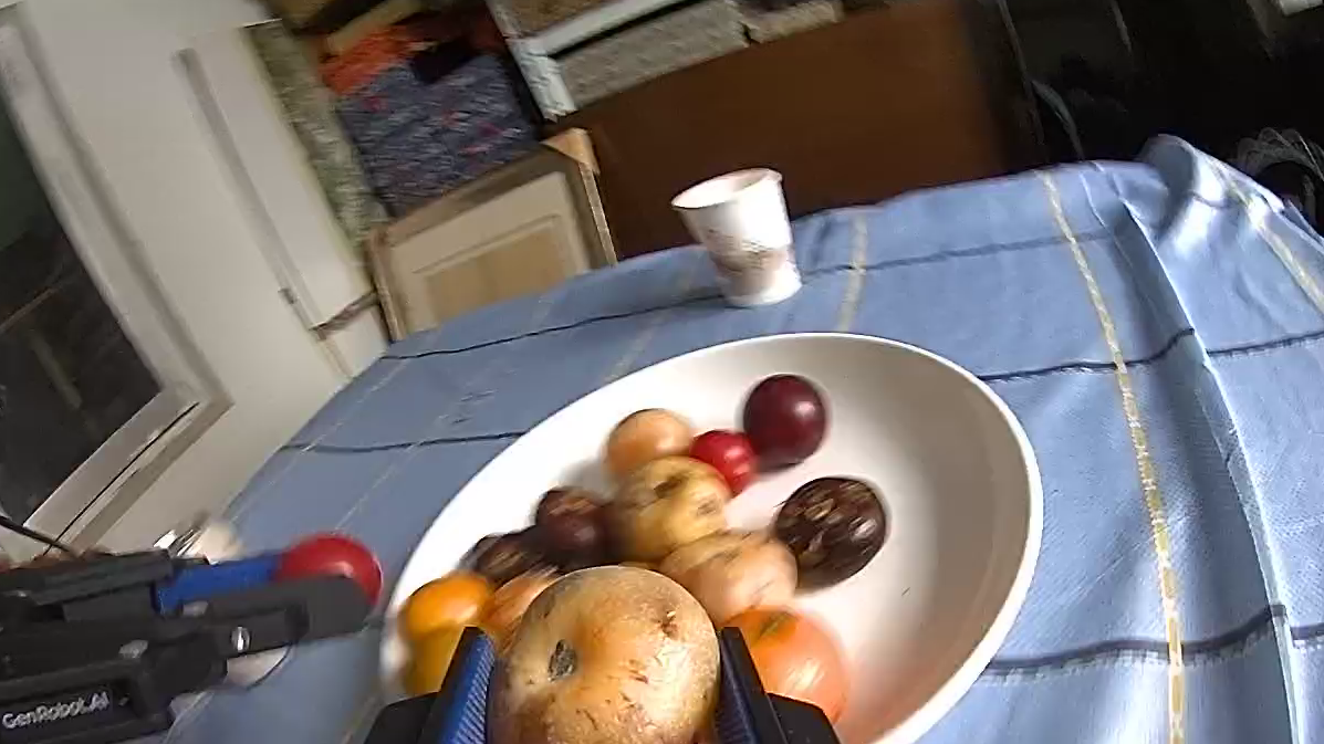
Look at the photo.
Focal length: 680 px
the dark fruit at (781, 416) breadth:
3.6 cm
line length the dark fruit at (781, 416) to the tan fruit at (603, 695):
19.6 cm
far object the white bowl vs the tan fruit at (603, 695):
the white bowl
